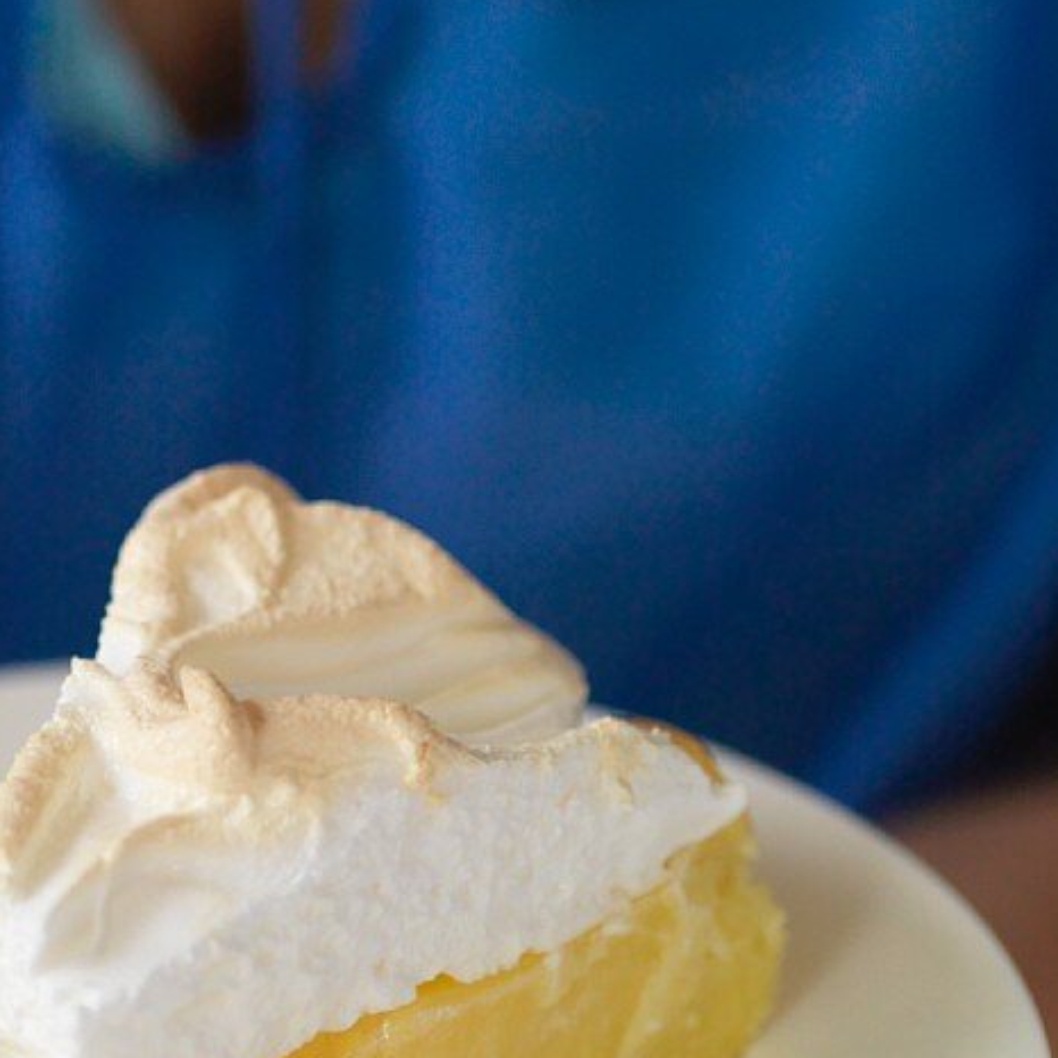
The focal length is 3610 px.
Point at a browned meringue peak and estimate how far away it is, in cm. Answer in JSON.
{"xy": [330, 609], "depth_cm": 44.1}
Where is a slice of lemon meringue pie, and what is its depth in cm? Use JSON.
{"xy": [323, 925], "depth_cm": 41.2}
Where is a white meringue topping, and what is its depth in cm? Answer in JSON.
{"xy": [278, 877], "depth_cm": 40.6}
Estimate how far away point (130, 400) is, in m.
0.531
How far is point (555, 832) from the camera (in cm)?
42.9
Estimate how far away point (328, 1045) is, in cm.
42.2
